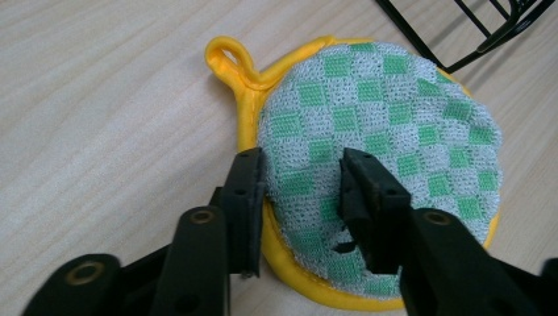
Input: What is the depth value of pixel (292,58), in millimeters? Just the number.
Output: 132
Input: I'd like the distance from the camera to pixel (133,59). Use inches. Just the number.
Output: 5.0
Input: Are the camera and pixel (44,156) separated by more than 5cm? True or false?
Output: true
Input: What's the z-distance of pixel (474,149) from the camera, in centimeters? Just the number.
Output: 12.3
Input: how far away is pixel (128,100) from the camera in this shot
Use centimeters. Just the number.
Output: 12.4
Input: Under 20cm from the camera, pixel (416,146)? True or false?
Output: true
